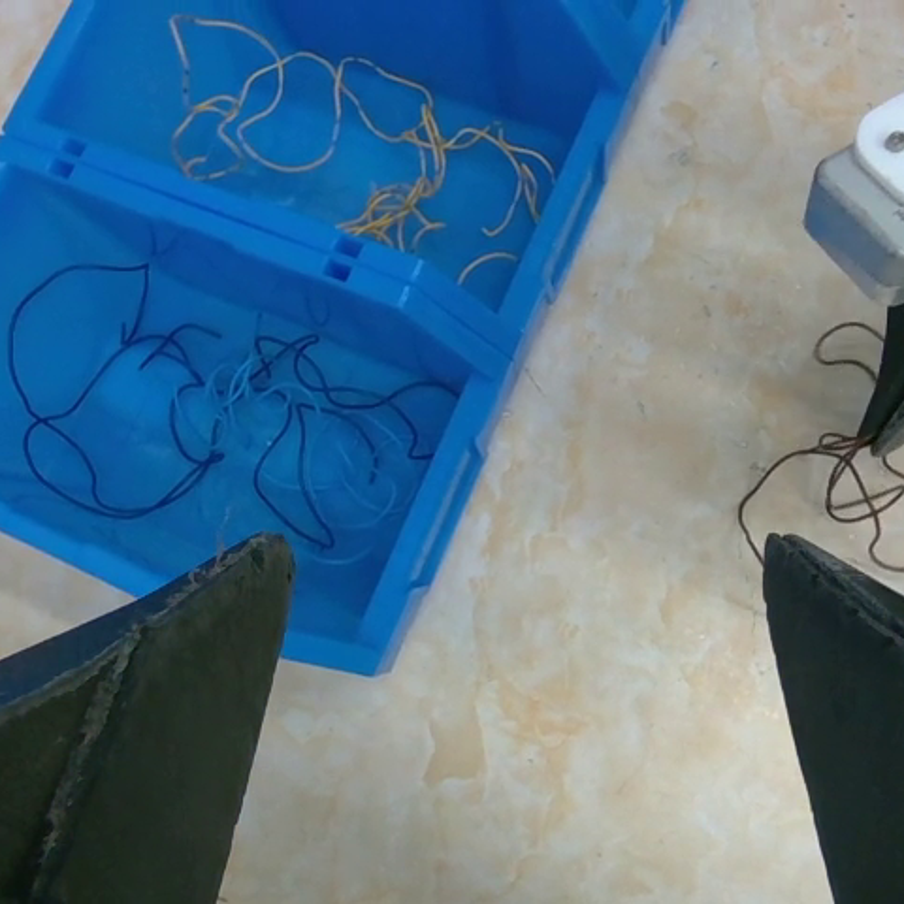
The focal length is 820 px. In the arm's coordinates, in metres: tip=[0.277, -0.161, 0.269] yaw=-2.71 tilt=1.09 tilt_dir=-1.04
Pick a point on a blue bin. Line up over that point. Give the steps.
Blue bin: at (159, 387)
Going straight down, the gripper lands at: (616, 602)
Error right in the picture ≈ -0.241 m
Error up in the picture ≈ 0.113 m
Picture right, in the arm's axes = (cos(yaw), sin(yaw)) = (cos(-2.71), sin(-2.71)) = (-0.908, -0.418)
Picture up, in the arm's axes = (-sin(yaw), cos(yaw)) = (0.418, -0.908)
Move = error right · picture right + error up · picture up = -0.241 · (-0.908, -0.418) + 0.113 · (0.418, -0.908) = (0.266, -0.002) m
Target = tip + move = (0.277, -0.161) + (0.266, -0.002) = (0.543, -0.163) m
Length of the move = √(0.266² + (-0.002)²) = 0.266 m
Already lined up (within 0.02 m)? 0.266 ≥ 0.02, so no
